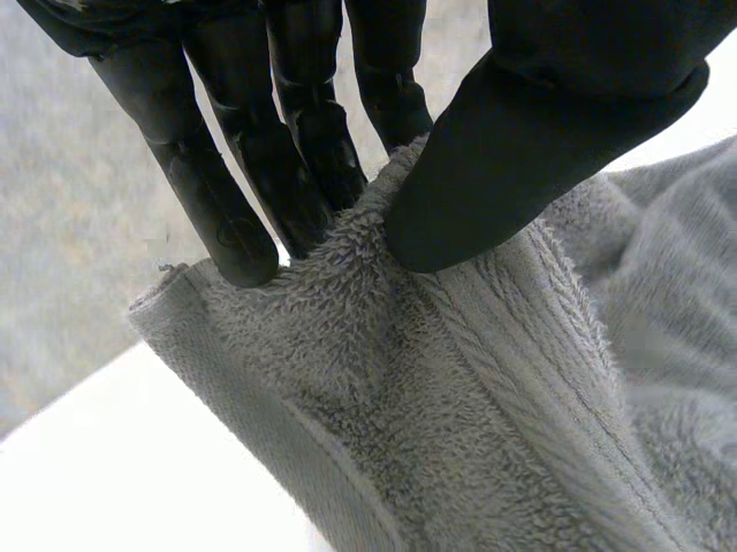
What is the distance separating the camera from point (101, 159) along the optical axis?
56.1 centimetres

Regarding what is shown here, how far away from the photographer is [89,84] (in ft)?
1.759

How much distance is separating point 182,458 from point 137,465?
2.20 inches

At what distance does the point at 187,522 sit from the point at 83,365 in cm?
39.4

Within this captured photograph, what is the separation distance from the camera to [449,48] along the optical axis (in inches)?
29.73

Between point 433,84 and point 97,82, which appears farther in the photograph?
point 433,84

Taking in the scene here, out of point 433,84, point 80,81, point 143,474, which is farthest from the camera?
point 433,84

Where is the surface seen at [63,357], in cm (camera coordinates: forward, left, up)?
(59.6, 40.7, -10.3)

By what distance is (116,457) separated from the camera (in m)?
0.425

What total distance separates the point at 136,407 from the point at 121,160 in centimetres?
31.1

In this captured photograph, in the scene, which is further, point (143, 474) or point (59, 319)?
point (59, 319)

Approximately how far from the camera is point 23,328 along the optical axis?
567 mm

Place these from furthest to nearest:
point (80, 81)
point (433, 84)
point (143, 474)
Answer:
point (433, 84)
point (80, 81)
point (143, 474)

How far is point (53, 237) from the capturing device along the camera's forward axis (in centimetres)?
55.8

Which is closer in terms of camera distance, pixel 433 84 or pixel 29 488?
pixel 29 488

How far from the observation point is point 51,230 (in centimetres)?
55.5

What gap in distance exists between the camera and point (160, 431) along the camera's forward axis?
425 mm

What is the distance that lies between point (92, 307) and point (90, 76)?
0.290m

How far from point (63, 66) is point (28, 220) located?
0.613 feet

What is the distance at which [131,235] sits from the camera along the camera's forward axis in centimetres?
59.9

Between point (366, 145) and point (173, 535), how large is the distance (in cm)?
58.9

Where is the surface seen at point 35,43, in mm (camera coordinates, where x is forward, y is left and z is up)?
(504, 375, 266)

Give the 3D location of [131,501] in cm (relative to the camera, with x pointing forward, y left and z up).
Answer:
(36.3, 19.3, -18.0)
